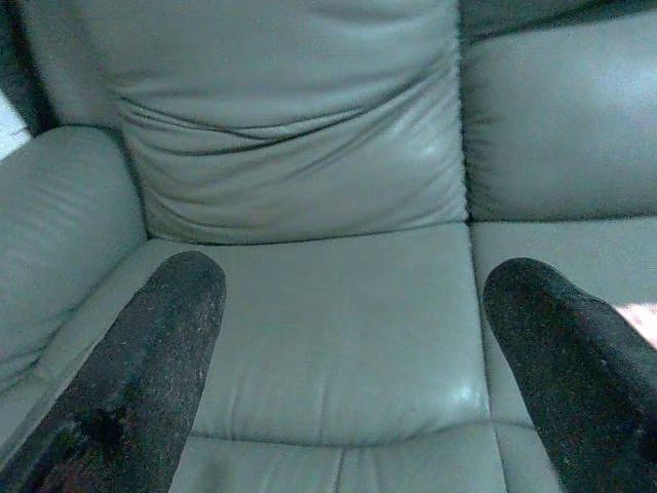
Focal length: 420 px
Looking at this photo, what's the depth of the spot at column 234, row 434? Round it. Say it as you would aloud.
Forty-three centimetres
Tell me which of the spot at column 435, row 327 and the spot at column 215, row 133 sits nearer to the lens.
The spot at column 435, row 327
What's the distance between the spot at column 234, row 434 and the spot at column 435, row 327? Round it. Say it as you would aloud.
Twenty-four centimetres
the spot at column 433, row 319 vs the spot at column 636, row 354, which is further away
The spot at column 433, row 319
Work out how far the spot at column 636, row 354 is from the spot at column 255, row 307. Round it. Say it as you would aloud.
Forty-nine centimetres
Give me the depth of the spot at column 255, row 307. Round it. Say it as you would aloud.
Fifty-three centimetres
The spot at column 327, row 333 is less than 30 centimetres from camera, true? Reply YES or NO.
NO
